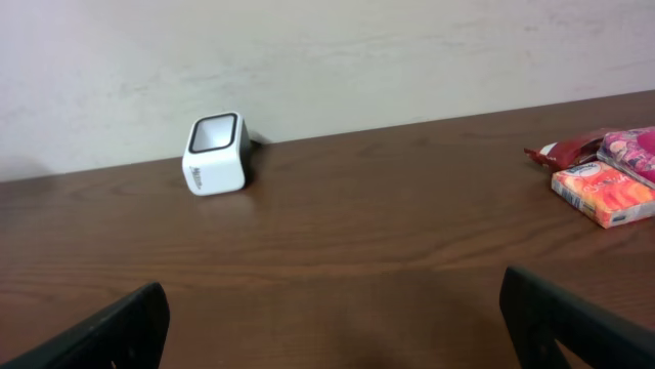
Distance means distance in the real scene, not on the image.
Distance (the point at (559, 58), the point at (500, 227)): 36.2 cm
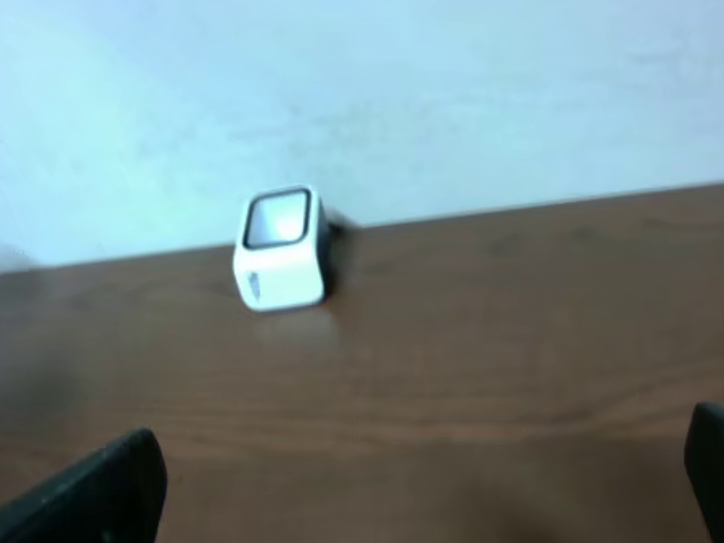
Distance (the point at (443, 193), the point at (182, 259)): 35.9 cm
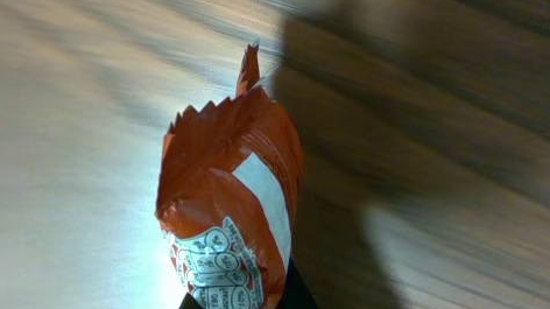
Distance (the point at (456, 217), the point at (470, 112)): 2.8 cm
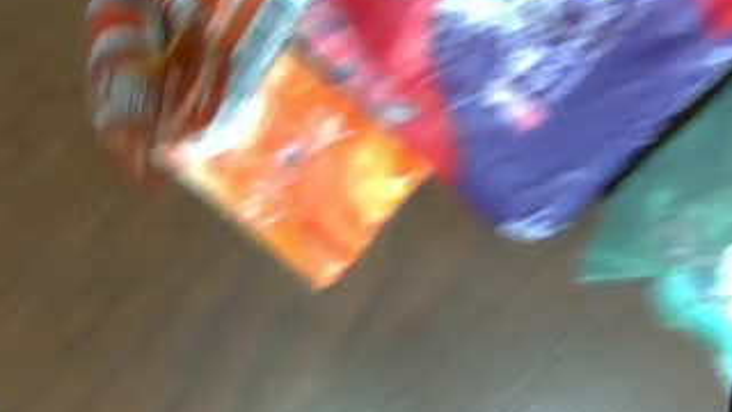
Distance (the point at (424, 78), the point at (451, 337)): 10.5 cm
